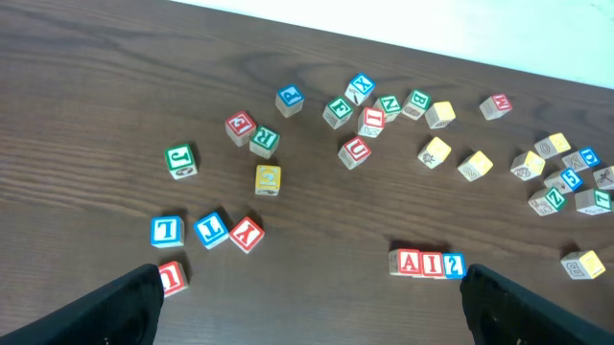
Measured left/right from the fingertips, the red-faced cube at <246, 234> sits 7 centimetres left.
The approach-axis offset between the TCP and the red-faced cube at <246, 234> is 22 centimetres.
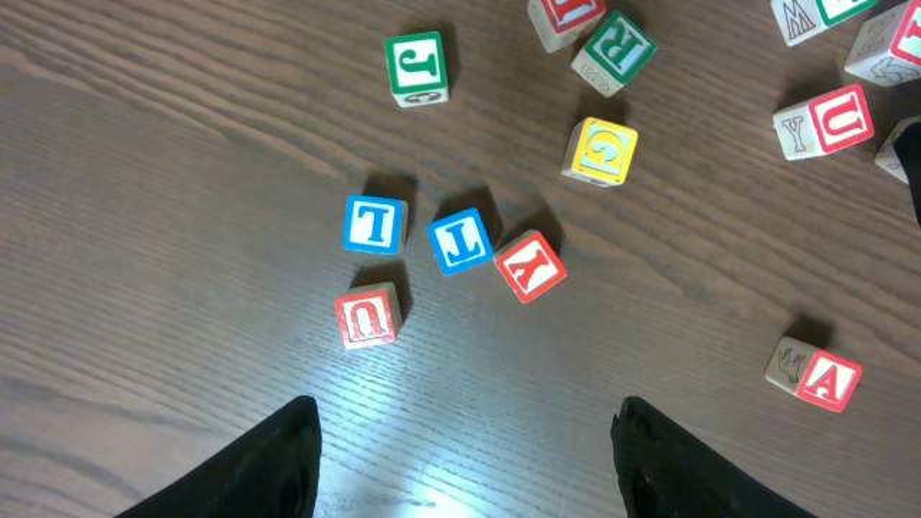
Measured left/right from the fingertips, the red-faced cube at <369, 304> sits 5 centimetres left.
The approach-axis offset between the TCP and the block at <413, 51> is 20 centimetres.
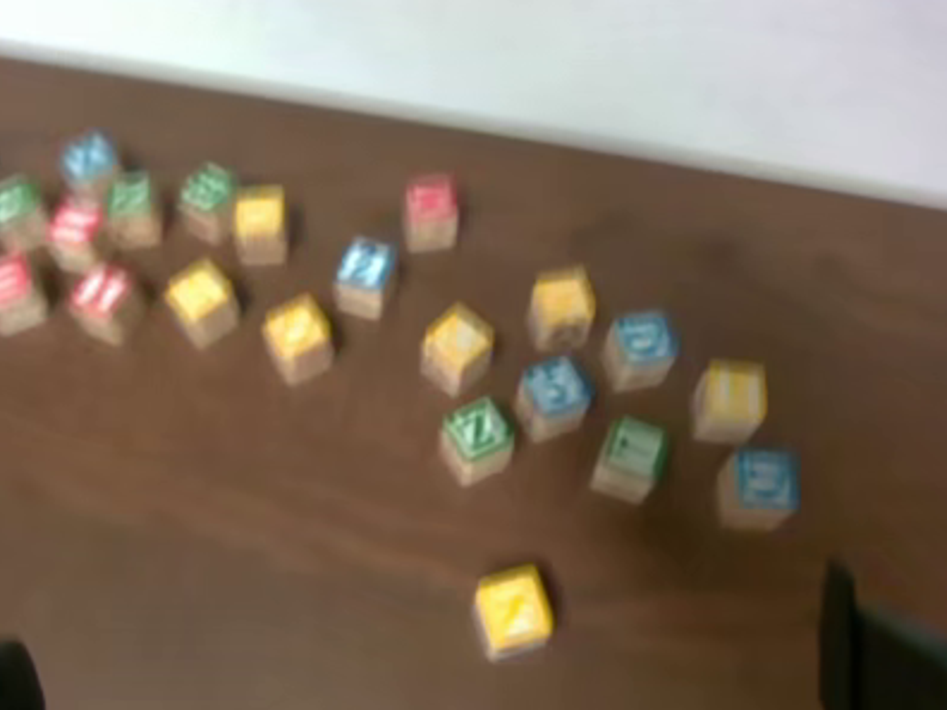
Measured left/right from the fingertips, the yellow cube at <558, 319> sits 9 centimetres right.
The approach-axis offset between the TCP and the red-faced cube at <101, 304> is 38 centimetres.
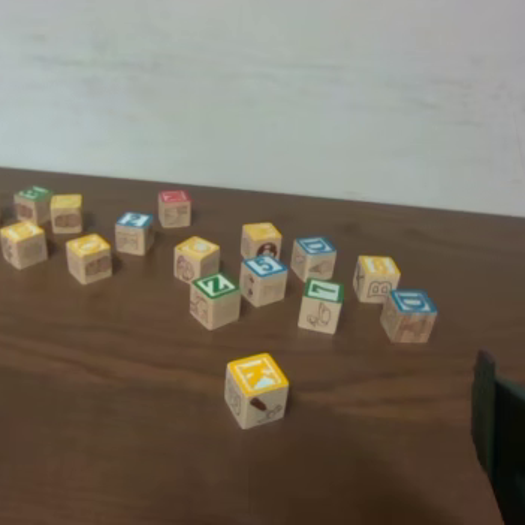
Measured left/right from the fingertips, the cube at <256, 380> sits 2 centimetres right.
The approach-axis offset between the TCP and the cube at <256, 380> is 17 centimetres.
